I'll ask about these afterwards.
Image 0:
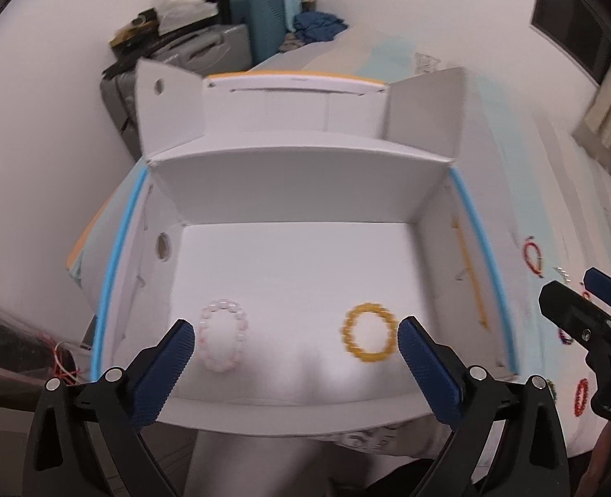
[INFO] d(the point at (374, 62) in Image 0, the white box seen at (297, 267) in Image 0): 79.6 cm.
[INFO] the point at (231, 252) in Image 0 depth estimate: 30.7 cm.
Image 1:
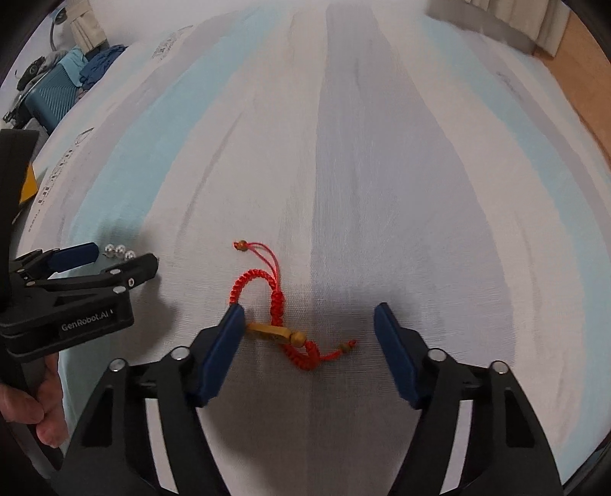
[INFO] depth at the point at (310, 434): 10.4 cm.
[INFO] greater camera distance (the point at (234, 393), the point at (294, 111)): The point at (294, 111).
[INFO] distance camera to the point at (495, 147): 20.2 cm.
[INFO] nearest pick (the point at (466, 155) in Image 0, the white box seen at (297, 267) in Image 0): The white box seen at (297, 267) in Image 0.
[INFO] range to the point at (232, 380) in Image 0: 23.5 cm.
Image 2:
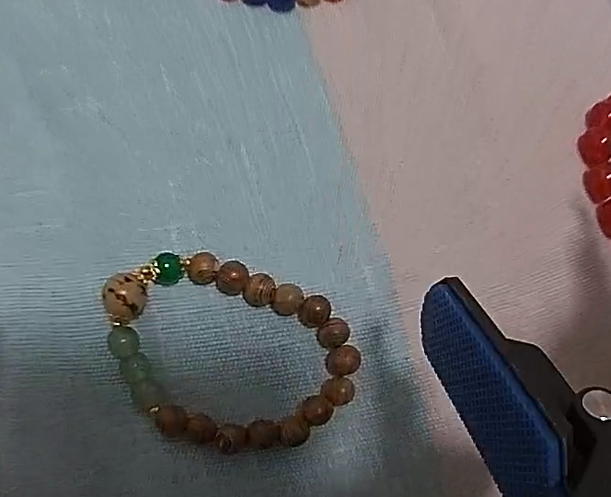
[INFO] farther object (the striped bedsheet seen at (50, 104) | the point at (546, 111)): The point at (546, 111).
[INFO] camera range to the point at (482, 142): 17.9 cm.
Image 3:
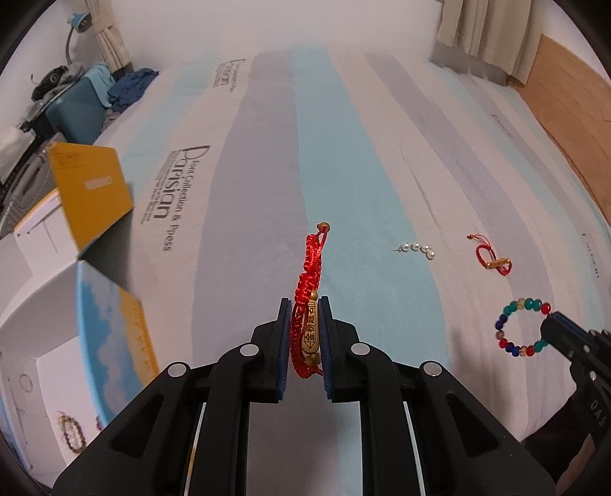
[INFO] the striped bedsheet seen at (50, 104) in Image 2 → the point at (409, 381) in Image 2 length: 13.1 cm.
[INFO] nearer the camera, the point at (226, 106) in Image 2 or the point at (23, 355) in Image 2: The point at (23, 355) in Image 2.
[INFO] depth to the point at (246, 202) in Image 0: 29.2 cm.
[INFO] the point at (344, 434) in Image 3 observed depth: 18.3 cm.
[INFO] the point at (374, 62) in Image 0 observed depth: 67.6 cm.
